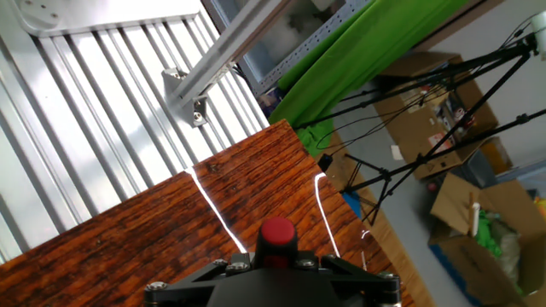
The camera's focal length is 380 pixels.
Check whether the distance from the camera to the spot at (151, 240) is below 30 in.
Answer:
yes
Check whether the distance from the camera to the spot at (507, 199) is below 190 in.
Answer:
yes
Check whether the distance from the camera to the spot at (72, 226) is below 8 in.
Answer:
no
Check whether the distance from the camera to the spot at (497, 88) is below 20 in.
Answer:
no
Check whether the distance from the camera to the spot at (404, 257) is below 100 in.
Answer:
yes
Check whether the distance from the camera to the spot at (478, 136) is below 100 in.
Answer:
yes
